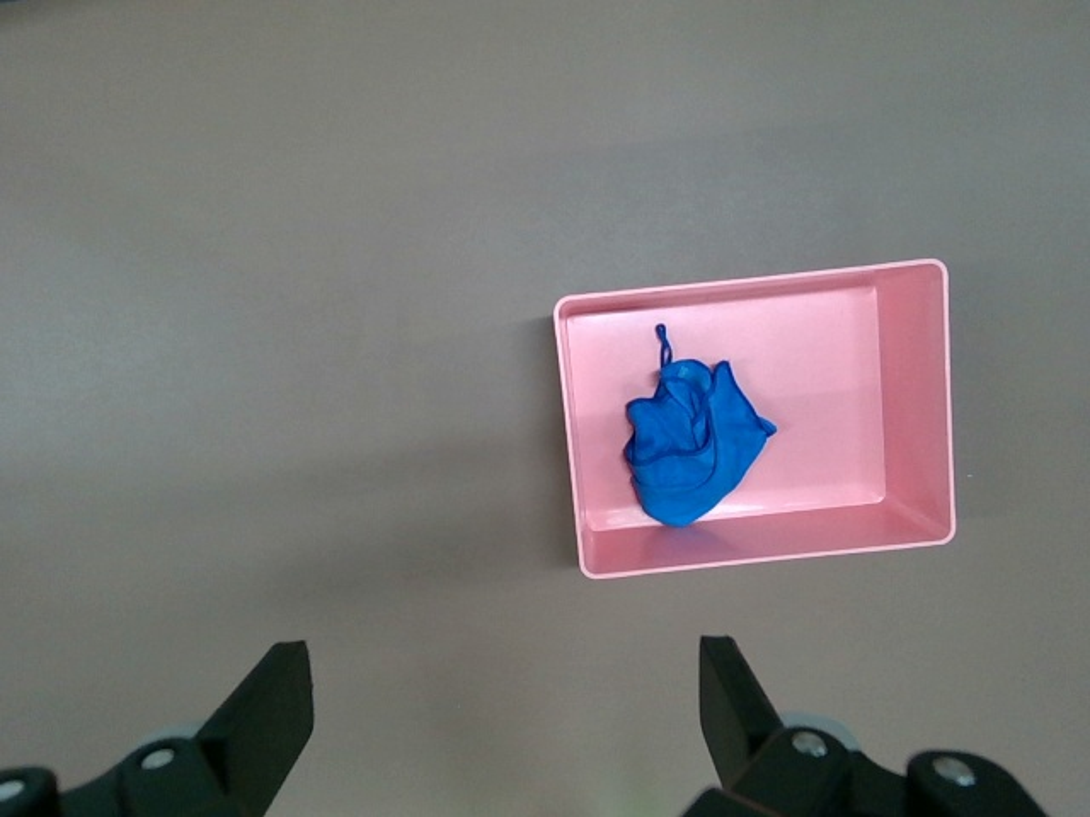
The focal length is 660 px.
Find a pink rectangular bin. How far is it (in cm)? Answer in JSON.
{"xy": [838, 353], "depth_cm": 63.4}
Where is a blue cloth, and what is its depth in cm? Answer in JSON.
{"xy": [699, 433], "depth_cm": 61.4}
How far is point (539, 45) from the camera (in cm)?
60.2
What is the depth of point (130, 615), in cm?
68.3
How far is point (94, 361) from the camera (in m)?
0.65
